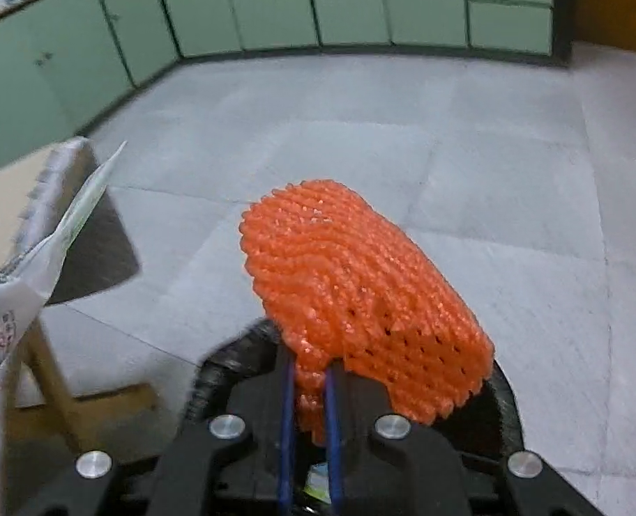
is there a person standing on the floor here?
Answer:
no, there's nobody in view.
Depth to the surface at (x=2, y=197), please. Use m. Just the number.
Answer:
0.40
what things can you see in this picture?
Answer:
orange foam netting, black gripper, black bin liner, white packet, wooden legs, green cabinets, tiled floor
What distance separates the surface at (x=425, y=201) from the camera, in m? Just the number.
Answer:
1.05
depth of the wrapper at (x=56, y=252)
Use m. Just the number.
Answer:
0.15
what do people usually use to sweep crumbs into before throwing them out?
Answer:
a dustpan
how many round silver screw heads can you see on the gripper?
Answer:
there are four round silver screw heads.
